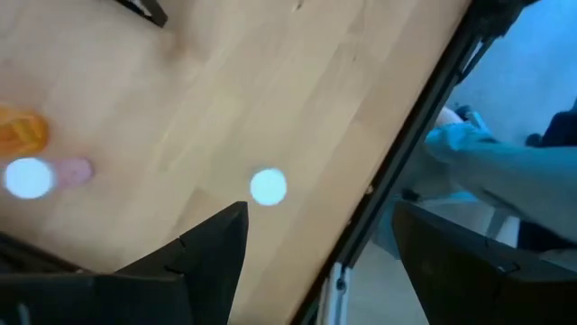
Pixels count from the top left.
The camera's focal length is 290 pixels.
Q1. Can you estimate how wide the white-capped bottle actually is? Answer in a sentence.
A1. The white-capped bottle is roughly 0.026 meters across.

